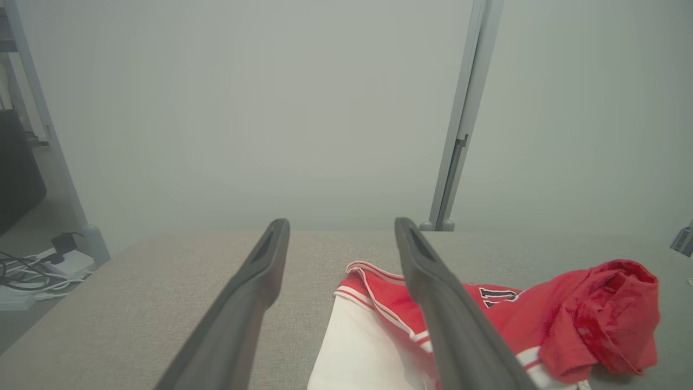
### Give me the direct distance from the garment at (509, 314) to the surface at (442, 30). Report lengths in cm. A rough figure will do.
63 cm

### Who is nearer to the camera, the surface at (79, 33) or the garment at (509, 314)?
The garment at (509, 314)

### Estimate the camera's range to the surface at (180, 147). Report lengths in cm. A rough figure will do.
66 cm

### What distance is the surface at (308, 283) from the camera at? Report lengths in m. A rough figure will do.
0.35 m

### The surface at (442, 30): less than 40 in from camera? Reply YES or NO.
YES

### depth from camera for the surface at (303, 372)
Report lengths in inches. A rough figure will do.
10 in

